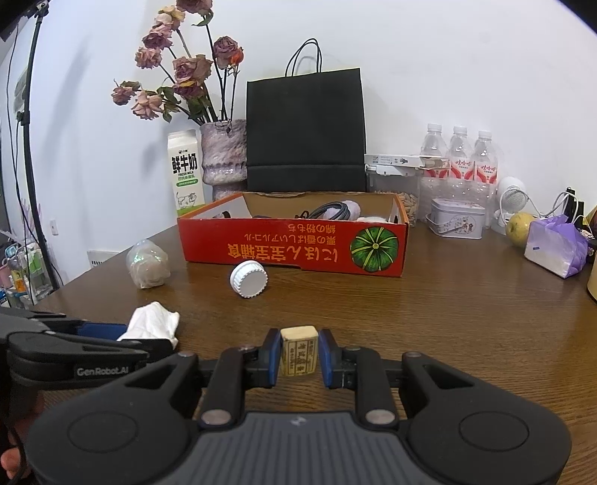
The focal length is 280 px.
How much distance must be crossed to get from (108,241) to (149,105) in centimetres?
75.0

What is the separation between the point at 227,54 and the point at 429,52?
1.464ft

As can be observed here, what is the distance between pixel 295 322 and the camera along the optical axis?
0.258m

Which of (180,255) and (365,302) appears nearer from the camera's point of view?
(365,302)

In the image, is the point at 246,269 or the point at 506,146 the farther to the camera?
the point at 506,146

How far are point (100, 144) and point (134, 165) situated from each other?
238mm

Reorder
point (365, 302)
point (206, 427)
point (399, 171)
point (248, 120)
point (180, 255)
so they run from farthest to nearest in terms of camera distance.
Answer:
point (248, 120), point (399, 171), point (180, 255), point (365, 302), point (206, 427)

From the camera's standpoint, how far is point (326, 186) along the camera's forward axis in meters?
0.555

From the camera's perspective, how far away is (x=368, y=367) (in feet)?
0.256

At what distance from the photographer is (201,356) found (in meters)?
0.213

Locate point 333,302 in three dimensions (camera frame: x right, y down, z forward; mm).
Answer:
(38, 63, 291)

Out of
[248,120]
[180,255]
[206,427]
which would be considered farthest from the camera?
[248,120]

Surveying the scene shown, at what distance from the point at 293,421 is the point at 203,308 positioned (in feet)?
0.854

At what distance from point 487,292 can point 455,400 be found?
305 millimetres

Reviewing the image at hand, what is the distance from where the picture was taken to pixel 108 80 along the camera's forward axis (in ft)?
2.436

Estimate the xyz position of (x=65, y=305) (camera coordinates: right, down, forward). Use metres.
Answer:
(-0.345, 0.082, 0.295)

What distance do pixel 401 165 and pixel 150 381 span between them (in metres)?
0.516

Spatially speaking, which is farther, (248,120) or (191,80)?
(248,120)

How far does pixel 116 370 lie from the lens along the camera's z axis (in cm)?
11.6

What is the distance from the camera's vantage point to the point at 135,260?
1.021ft

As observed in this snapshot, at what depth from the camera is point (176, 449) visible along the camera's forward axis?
0.039 meters

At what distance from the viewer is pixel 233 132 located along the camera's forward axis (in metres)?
0.578

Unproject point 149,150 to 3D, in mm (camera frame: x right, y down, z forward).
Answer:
(-487, -314, 790)
